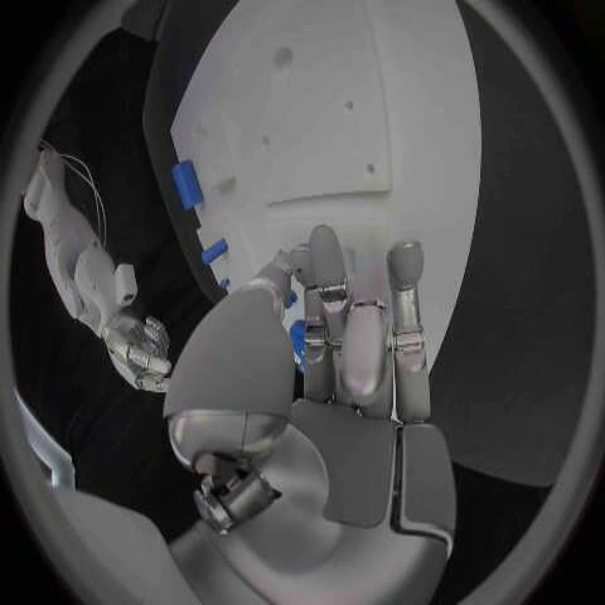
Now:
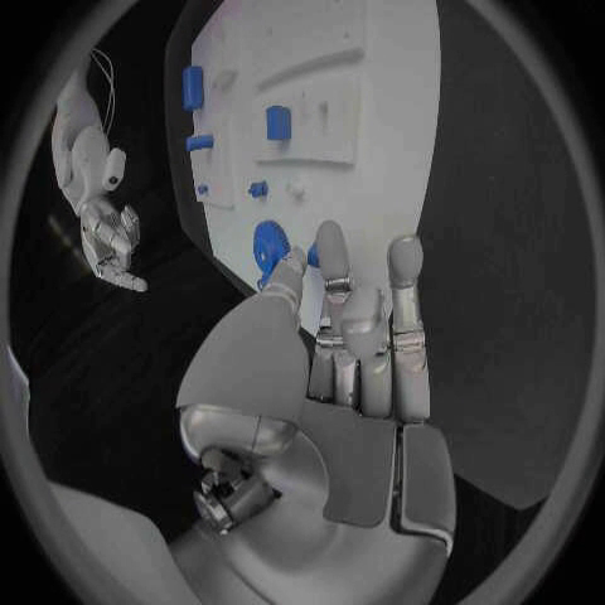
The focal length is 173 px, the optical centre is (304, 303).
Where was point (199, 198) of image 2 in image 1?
[218, 287]
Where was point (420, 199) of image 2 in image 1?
[443, 327]
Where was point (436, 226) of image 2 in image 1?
[456, 341]
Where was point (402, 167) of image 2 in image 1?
[429, 303]
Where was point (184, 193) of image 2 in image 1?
[197, 270]
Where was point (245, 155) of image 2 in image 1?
[263, 264]
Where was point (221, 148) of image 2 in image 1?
[234, 254]
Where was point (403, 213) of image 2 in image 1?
[429, 335]
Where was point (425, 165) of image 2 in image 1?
[450, 302]
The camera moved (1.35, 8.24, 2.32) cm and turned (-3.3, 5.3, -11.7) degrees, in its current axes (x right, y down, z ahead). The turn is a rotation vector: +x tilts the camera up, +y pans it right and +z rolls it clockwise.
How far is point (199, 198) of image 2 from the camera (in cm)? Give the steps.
Same point in image 1: (218, 287)
Lens distortion: too large to triangulate
Depth ≈ 27.6 cm
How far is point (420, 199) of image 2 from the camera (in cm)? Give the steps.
Same point in image 1: (443, 327)
Lens distortion: too large to triangulate
Depth ≈ 9.1 cm
